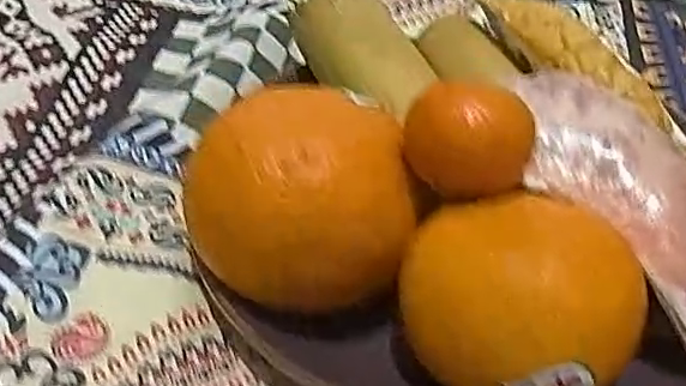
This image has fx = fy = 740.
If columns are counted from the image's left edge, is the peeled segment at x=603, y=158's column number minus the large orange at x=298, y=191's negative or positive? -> Positive.
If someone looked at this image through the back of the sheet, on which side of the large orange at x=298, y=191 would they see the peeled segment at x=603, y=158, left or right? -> Left.
